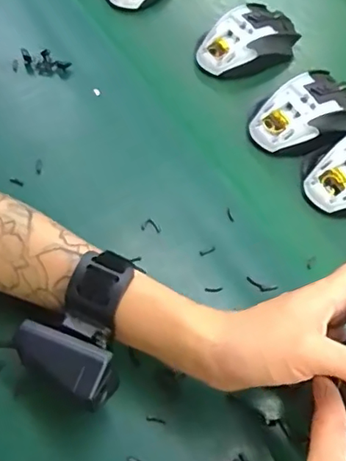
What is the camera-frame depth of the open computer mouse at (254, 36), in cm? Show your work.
Edge pixels: (195, 61), (292, 23)
Real size parallel to the image plane ≈ 11.1 cm
Size in the image = √((292 - 195)² + (61 - 23)²) = 104 px
Focal length ≈ 530 px
Distance = focal length × real size / size in the image = 530 × 11.1 / 104 = 56.6 cm
